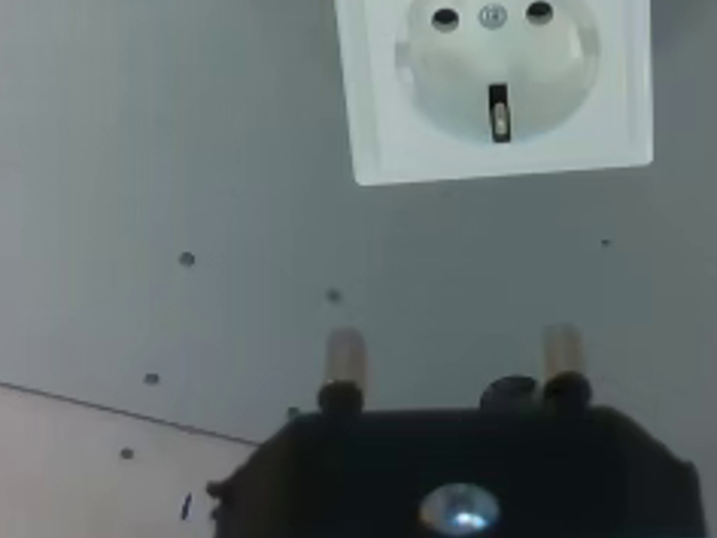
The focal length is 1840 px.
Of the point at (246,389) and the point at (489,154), the point at (489,154) is higher.
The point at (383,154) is 0.048 meters above the table.
